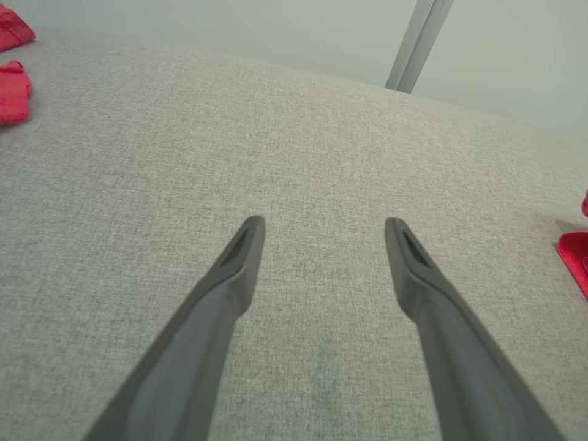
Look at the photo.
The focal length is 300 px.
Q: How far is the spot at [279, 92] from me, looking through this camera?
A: 0.310 m
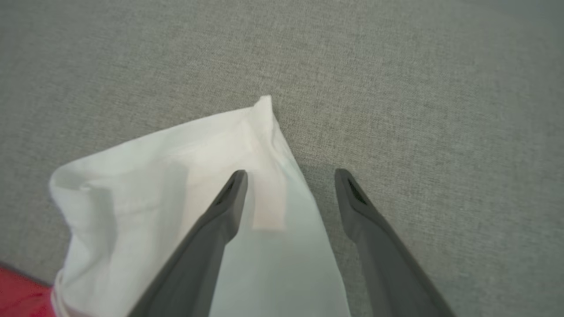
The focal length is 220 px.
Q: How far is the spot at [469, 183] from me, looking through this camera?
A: 0.130 m
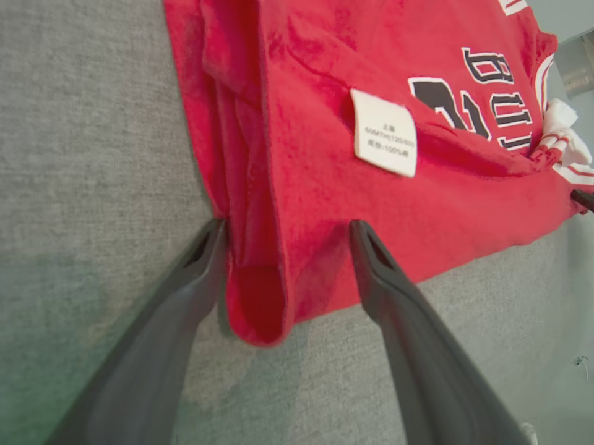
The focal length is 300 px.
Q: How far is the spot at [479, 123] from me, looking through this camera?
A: 0.206 m
